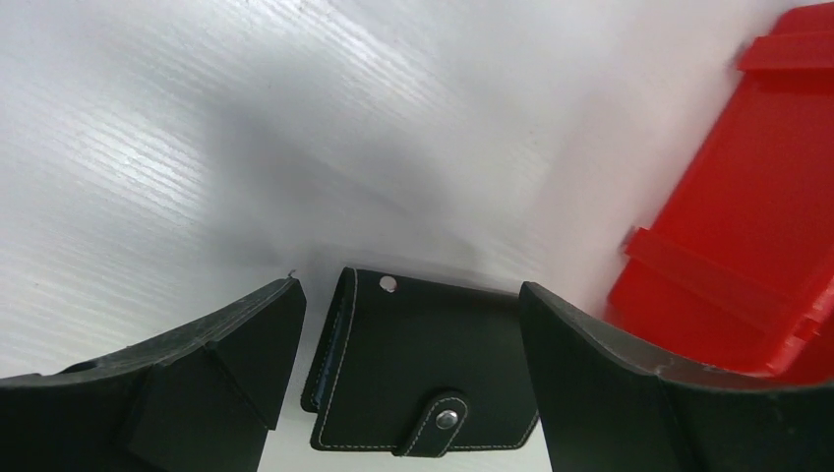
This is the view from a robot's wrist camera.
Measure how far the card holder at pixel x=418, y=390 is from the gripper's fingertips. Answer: 2.0 inches
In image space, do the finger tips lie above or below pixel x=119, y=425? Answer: above
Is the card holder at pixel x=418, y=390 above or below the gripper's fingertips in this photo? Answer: below
